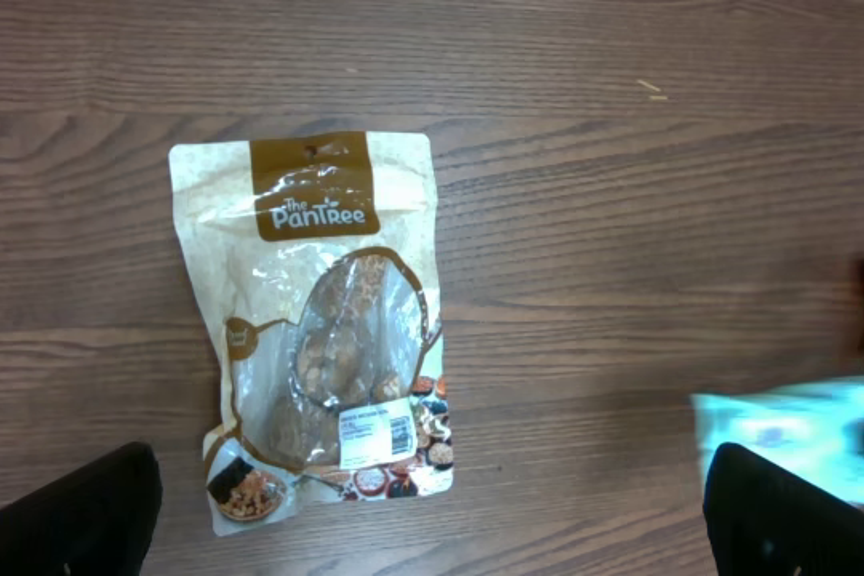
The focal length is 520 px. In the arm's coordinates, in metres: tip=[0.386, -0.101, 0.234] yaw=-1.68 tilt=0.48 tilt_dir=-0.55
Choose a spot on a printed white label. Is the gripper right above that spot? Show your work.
Printed white label: at (378, 426)
Spot straight below the gripper: (344, 336)
Error right in the image ~ 0.020 m
Error up in the image ~ -0.054 m
Image right, in the arm's axes = (cos(yaw), sin(yaw)) = (cos(-1.68), sin(-1.68)) = (-0.109, -0.994)
Image up, in the arm's axes = (-sin(yaw), cos(yaw)) = (0.994, -0.109)
Move = error right * image right + error up * image up = 0.020 * (-0.109, -0.994) + (-0.054) * (0.994, -0.109) = (-0.056, -0.014) m
New position = tip + move = (0.386, -0.101) + (-0.056, -0.014) = (0.330, -0.115) m
Length of the move = sqrt((-0.056)**2 + (-0.014)**2) = 0.058 m
Lined up (within 0.02 m)? 0.058 >= 0.02, so no
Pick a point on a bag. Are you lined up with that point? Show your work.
Bag: at (306, 210)
Spot straight below the gripper: (344, 336)
Error right in the image ~ -0.022 m
Error up in the image ~ 0.073 m
Image right, in the arm's axes = (cos(yaw), sin(yaw)) = (cos(-1.68), sin(-1.68)) = (-0.109, -0.994)
Image up, in the arm's axes = (-sin(yaw), cos(yaw)) = (0.994, -0.109)
Move = error right * image right + error up * image up = -0.022 * (-0.109, -0.994) + 0.073 * (0.994, -0.109) = (0.075, 0.014) m
New position = tip + move = (0.386, -0.101) + (0.075, 0.014) = (0.461, -0.087) m
Length of the move = sqrt(0.075**2 + 0.014**2) = 0.076 m
Lined up (within 0.02 m)? 0.076 >= 0.02, so no
